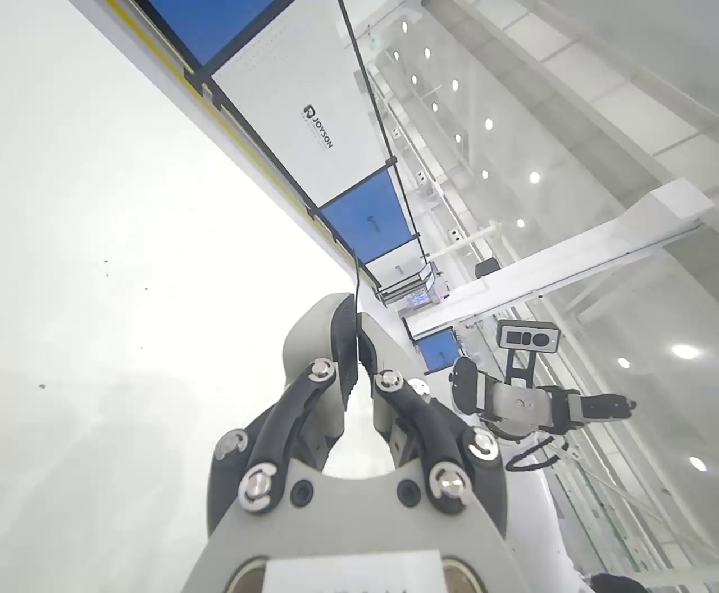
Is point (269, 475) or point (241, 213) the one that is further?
point (241, 213)

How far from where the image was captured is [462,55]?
3.685 metres

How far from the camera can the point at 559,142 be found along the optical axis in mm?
2849

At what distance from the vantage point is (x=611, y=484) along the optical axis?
140.70 inches

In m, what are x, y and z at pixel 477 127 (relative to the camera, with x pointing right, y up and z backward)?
(2.016, 2.686, -3.924)

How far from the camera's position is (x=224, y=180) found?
34.7 centimetres

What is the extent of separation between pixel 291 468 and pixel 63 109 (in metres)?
0.281

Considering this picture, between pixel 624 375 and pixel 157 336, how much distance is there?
4938 millimetres

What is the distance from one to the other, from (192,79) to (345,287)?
61.97 inches

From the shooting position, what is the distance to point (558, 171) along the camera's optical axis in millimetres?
2963

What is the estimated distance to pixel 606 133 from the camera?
7.808ft

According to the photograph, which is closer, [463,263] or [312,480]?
[312,480]

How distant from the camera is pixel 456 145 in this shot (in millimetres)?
4469

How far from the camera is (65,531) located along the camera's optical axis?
112 mm

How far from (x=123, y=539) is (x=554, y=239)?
4413 millimetres

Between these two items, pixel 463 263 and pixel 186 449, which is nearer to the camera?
pixel 186 449

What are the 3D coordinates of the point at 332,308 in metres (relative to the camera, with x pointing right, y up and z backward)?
(-0.007, -0.004, -0.110)

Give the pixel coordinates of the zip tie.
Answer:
(358, 280)
